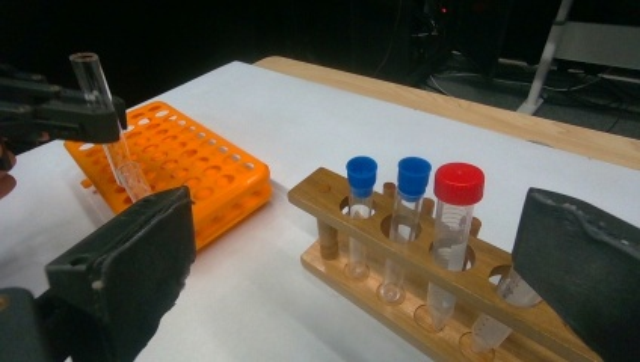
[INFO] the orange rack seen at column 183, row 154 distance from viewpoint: 33.7 cm.
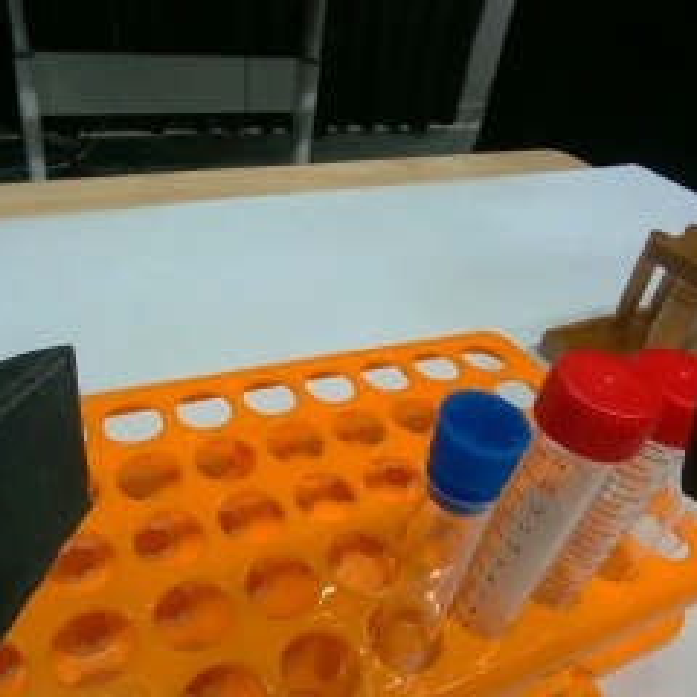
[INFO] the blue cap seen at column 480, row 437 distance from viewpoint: 11.4 cm.
